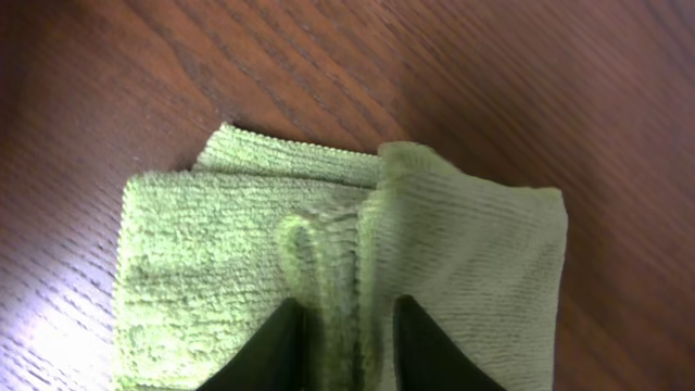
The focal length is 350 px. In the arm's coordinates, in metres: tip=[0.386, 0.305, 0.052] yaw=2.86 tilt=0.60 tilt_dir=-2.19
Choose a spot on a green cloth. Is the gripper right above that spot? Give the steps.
Green cloth: at (327, 226)
Where the gripper would land: (314, 292)
Offset right in the picture ≈ -0.002 m
Offset up in the picture ≈ 0.026 m
Picture right, in the arm's axes = (cos(yaw), sin(yaw)) = (cos(2.86), sin(2.86)) = (-0.961, 0.278)
Picture up, in the arm's axes = (-sin(yaw), cos(yaw)) = (-0.278, -0.961)
Move = offset right · picture right + offset up · picture up = -0.002 · (-0.961, 0.278) + 0.026 · (-0.278, -0.961) = (-0.005, -0.026) m
Target = tip + move = (0.386, 0.305) + (-0.005, -0.026) = (0.381, 0.279) m
Length of the move = √((-0.005)² + (-0.026)²) = 0.026 m
Lined up (within 0.02 m)? 0.026 ≥ 0.02, so no
